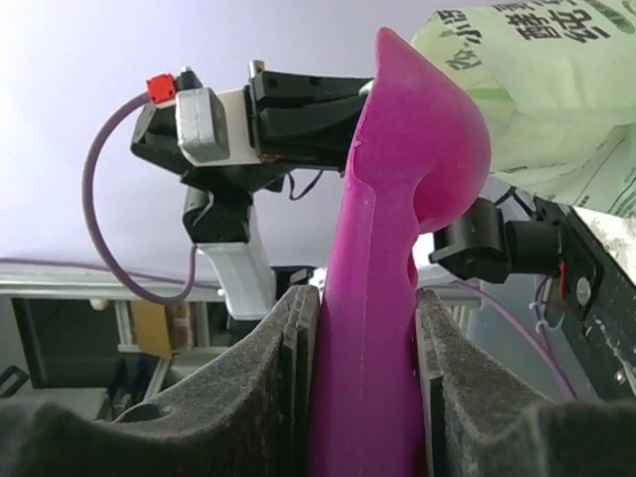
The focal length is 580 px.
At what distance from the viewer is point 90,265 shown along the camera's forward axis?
39.62 inches

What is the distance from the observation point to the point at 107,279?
3.243 ft

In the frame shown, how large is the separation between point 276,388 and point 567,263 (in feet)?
1.993

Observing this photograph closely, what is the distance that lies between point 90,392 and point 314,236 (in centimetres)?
271.3

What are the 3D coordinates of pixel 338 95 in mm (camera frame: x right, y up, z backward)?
(16, 105, -423)

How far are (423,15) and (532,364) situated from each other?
50.2cm

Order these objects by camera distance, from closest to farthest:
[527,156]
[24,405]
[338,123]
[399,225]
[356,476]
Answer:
1. [24,405]
2. [356,476]
3. [399,225]
4. [527,156]
5. [338,123]

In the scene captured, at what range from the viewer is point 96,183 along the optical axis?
935 millimetres

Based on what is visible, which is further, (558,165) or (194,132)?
(194,132)

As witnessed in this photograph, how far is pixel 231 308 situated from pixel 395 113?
57.9cm

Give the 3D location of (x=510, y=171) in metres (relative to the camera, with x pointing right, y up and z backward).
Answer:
(0.103, 0.036, -0.298)

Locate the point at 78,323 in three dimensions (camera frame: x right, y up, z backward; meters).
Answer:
(-1.206, -0.428, -3.116)

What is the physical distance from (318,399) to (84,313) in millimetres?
3213

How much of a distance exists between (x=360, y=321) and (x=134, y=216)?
2.910 feet

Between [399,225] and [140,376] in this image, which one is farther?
[140,376]

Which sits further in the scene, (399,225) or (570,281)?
(570,281)

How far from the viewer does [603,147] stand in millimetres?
299

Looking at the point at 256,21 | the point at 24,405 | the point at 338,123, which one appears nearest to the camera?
the point at 24,405

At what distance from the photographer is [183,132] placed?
0.397 m

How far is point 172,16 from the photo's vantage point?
816 mm

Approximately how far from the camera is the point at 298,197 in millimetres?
898

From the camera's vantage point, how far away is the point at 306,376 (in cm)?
10.8

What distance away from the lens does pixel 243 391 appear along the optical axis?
82mm
